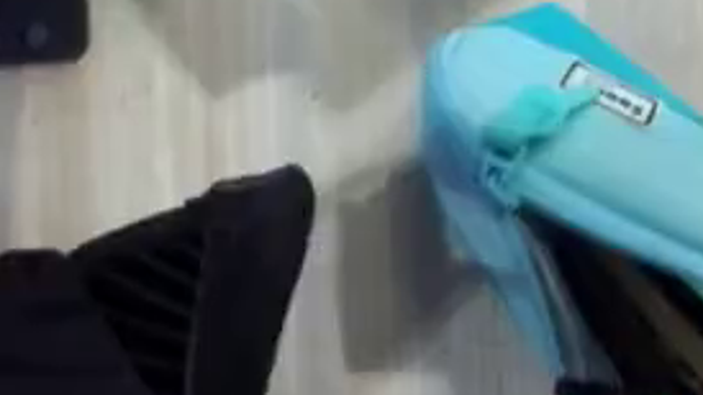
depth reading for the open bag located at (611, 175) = 10 inches
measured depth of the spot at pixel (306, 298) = 15 inches
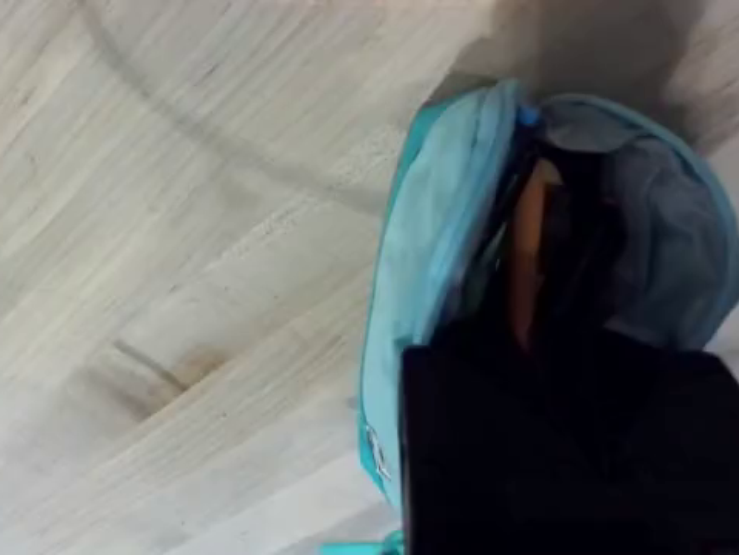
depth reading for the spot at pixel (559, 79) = 8 inches
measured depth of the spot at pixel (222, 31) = 8 inches
